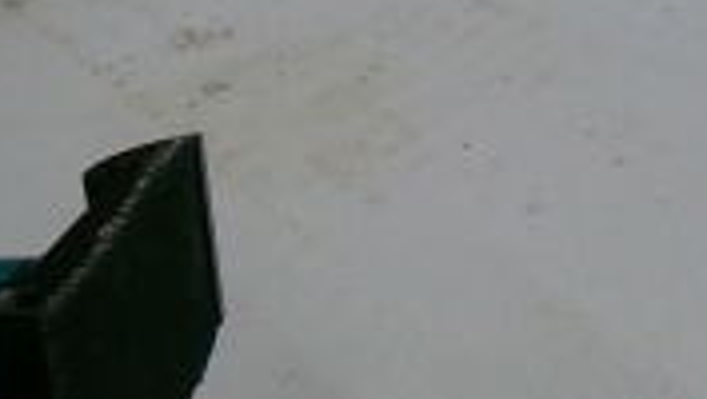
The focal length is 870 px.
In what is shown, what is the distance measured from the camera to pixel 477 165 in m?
0.25

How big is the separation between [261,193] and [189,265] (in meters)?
0.14

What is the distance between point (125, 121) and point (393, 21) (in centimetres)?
9.6

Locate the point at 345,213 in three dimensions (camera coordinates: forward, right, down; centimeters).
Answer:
(23.6, -0.1, 0.4)

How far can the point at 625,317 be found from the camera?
0.20 meters

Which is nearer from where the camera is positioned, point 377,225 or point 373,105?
point 377,225

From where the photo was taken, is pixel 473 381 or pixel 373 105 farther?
pixel 373 105

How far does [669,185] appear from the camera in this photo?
0.23 m

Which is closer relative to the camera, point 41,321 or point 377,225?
point 41,321

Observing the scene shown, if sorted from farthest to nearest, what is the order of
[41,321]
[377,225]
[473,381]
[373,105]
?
[373,105]
[377,225]
[473,381]
[41,321]

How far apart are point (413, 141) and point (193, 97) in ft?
0.24

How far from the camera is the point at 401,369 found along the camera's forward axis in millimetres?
197

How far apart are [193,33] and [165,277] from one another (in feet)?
0.73

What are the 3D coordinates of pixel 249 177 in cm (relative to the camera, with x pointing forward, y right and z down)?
(24.9, -2.8, -0.6)

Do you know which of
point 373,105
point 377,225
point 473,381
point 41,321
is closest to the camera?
point 41,321

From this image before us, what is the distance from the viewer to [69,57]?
0.30m

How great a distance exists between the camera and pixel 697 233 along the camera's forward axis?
22.1 centimetres

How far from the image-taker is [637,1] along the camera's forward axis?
305 mm

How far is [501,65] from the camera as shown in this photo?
0.923 feet

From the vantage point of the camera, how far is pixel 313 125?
0.868ft

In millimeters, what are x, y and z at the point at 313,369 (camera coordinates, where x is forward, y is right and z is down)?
(199, -9, 39)

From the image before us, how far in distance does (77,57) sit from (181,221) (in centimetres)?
21.4
